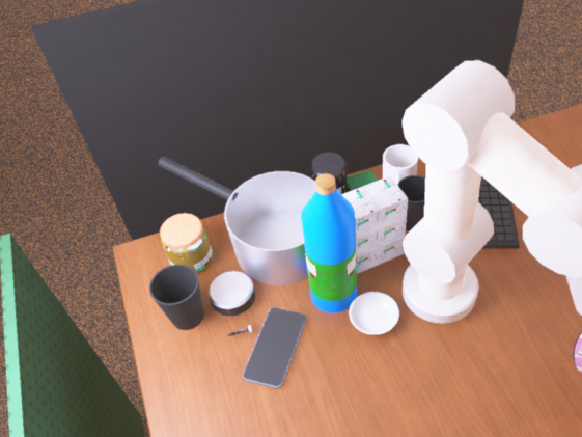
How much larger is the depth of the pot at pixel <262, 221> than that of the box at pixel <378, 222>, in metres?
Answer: 0.20 metres.
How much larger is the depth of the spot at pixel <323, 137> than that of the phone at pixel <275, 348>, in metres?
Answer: 0.63 metres.
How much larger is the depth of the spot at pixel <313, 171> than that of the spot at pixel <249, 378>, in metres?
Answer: 0.17 metres.
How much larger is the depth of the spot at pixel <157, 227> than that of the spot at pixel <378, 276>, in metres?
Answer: 0.59 metres.
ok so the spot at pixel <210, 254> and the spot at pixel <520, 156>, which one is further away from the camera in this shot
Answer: The spot at pixel <210, 254>.
